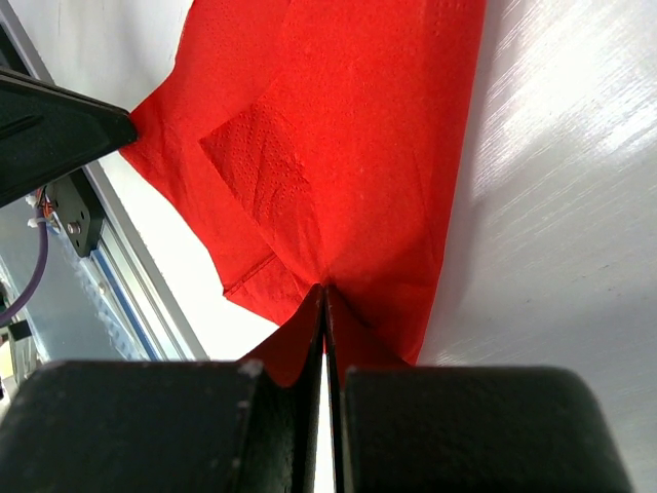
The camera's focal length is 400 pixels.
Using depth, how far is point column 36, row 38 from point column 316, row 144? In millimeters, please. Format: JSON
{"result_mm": 283}
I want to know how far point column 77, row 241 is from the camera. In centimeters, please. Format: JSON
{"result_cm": 32}
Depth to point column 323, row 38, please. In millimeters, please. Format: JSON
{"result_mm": 110}
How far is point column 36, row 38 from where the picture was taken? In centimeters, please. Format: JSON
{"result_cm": 28}
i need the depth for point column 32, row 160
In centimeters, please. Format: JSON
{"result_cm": 17}
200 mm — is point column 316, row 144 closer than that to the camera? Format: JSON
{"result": true}
